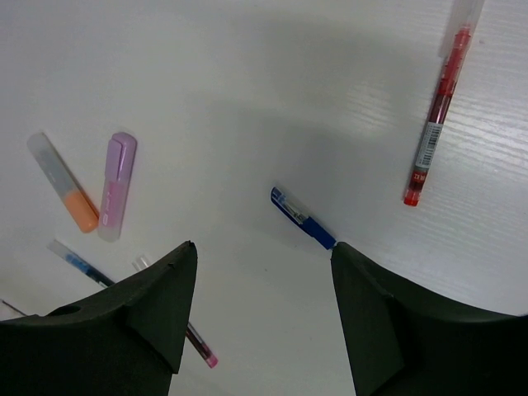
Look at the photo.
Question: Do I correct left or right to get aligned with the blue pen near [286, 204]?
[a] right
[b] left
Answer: [a] right

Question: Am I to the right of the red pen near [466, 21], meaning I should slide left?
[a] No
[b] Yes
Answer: [a] No

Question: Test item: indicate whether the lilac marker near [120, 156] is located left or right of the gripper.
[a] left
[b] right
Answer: [a] left

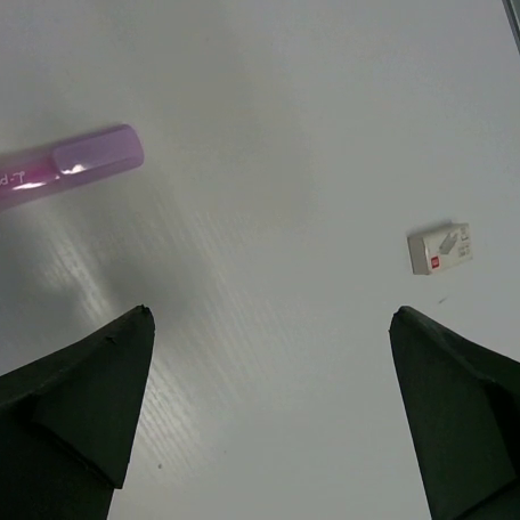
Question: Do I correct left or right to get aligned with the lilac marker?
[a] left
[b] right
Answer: [a] left

